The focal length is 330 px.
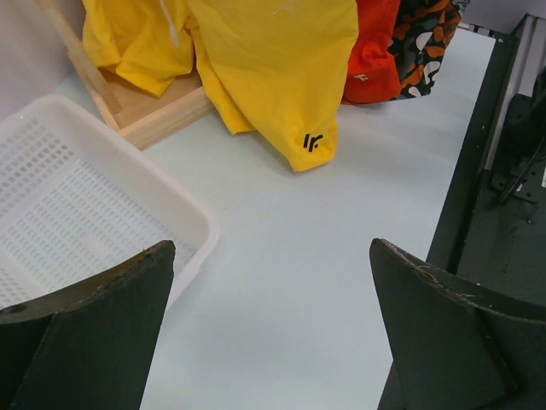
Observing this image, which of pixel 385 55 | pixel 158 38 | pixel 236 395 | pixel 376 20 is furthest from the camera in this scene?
pixel 158 38

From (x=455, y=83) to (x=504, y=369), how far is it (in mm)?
656

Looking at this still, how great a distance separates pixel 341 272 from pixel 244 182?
201 millimetres

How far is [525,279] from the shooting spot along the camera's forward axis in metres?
0.455

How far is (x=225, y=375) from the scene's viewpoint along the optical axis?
419 millimetres

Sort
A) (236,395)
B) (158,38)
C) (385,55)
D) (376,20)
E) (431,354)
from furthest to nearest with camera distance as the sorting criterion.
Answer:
(158,38) → (385,55) → (376,20) → (236,395) → (431,354)

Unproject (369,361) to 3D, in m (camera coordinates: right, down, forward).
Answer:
(0.120, 0.197, 0.424)

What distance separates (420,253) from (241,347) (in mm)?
281

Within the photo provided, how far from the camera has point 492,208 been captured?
49.8cm

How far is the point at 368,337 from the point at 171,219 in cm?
31.8

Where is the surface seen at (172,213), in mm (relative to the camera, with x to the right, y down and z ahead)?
(-144, 8, 464)

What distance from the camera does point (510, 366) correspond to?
0.201 feet

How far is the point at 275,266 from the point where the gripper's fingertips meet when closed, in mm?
330

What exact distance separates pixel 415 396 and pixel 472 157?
0.540m

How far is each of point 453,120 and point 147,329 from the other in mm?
601

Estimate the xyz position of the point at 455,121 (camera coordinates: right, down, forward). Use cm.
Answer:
(30.6, -14.7, 56.5)

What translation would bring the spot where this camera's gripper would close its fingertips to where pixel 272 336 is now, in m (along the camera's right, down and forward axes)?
(-0.003, 0.152, 0.287)

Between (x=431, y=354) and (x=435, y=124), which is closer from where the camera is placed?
(x=431, y=354)

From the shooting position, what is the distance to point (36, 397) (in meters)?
0.067

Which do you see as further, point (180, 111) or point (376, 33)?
point (180, 111)

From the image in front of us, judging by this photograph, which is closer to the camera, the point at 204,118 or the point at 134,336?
the point at 134,336

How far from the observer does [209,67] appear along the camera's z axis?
0.528 m

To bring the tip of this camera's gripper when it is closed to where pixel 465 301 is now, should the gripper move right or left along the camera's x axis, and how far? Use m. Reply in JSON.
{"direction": "right", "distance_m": 0.047}

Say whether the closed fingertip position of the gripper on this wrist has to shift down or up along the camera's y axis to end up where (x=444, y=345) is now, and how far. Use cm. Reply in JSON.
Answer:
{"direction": "down", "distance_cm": 1.8}

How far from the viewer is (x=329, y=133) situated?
502 mm

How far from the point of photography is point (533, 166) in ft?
1.666

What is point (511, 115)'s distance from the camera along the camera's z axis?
0.548m
